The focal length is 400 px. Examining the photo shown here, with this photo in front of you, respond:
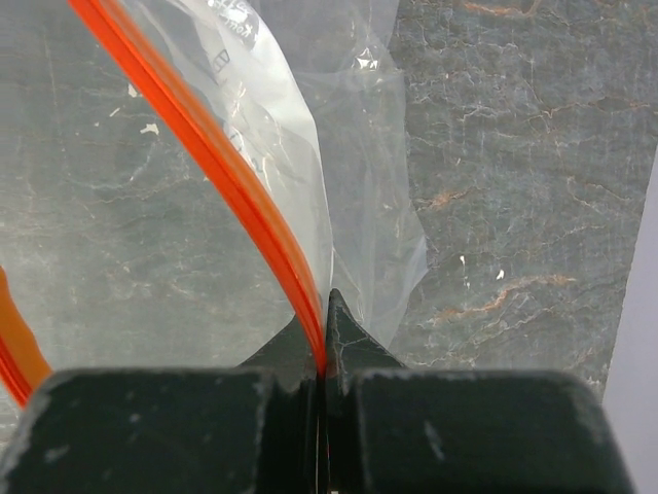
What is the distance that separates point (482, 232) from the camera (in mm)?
362

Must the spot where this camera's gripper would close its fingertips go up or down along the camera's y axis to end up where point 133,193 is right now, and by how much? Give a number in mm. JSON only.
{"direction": "up", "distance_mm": 52}

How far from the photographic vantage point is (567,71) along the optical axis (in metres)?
0.39

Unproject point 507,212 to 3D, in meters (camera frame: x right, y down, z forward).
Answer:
(0.166, -0.033, 0.371)

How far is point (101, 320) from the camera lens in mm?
253

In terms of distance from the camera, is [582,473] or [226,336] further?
[226,336]

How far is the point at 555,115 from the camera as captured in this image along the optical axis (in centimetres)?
38.7

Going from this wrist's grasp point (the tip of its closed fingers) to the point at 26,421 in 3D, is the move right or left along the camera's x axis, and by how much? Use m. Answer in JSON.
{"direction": "left", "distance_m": 0.023}

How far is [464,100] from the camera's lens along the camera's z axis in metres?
0.35

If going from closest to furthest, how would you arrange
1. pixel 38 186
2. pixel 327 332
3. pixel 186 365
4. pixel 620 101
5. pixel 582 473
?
pixel 582 473 → pixel 327 332 → pixel 38 186 → pixel 186 365 → pixel 620 101

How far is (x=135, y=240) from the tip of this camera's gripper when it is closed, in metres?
0.17

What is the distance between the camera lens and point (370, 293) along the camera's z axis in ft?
1.05

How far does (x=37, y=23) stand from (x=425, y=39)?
0.27 metres

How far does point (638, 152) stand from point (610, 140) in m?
0.05

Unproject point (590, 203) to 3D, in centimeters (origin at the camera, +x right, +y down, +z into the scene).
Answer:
(27.1, -4.7, 41.2)

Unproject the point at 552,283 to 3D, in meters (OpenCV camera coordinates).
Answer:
(0.224, 0.035, 0.399)

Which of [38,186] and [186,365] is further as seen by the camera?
[186,365]

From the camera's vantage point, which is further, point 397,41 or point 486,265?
point 486,265

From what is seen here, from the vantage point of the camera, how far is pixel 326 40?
0.30m

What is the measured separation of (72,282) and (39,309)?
0.02m

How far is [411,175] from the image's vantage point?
13.03 inches

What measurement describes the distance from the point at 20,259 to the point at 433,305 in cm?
29.8

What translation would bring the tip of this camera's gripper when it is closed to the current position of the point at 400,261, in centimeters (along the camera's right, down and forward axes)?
(6.1, -0.6, 18.2)

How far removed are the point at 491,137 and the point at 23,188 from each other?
0.36m

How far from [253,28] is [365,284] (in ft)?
0.67

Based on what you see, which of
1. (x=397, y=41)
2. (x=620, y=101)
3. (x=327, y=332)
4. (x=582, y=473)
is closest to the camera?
(x=582, y=473)

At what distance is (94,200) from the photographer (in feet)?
0.81
